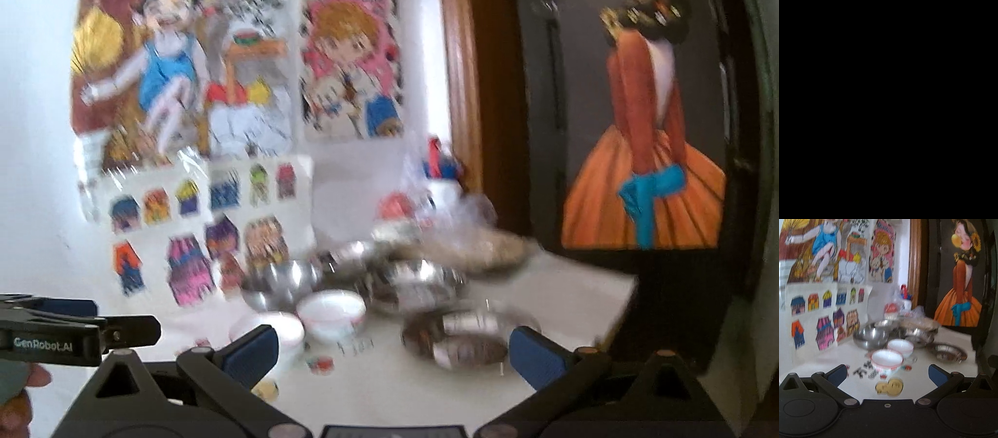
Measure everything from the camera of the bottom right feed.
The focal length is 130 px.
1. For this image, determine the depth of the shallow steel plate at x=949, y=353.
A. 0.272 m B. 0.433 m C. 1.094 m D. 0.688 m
B
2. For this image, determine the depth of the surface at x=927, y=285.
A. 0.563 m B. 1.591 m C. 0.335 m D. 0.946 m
D
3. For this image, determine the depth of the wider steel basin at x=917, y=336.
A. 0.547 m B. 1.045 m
A
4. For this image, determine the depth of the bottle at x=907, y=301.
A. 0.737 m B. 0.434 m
A
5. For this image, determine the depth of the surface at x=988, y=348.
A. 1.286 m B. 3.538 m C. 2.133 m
A
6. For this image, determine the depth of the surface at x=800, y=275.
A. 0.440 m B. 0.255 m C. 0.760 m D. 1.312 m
B
